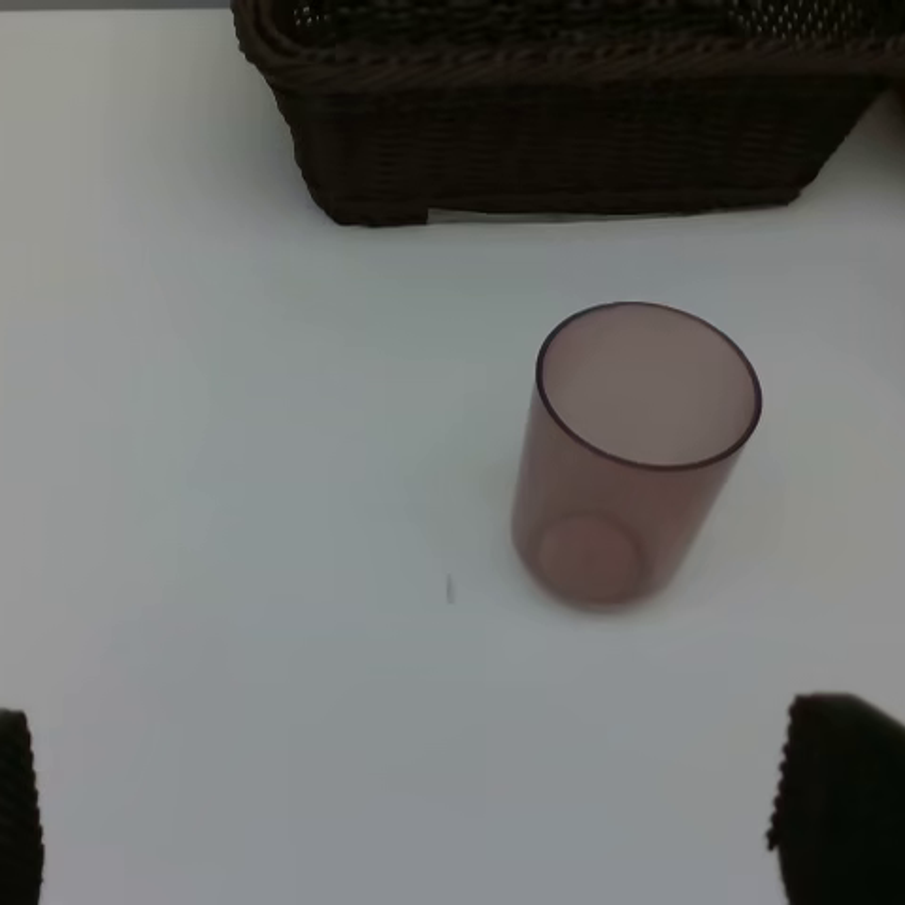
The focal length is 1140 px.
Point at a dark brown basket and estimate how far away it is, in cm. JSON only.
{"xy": [555, 132], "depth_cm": 48.8}
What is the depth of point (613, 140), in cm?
49.6
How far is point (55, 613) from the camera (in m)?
0.40
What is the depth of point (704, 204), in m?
0.54
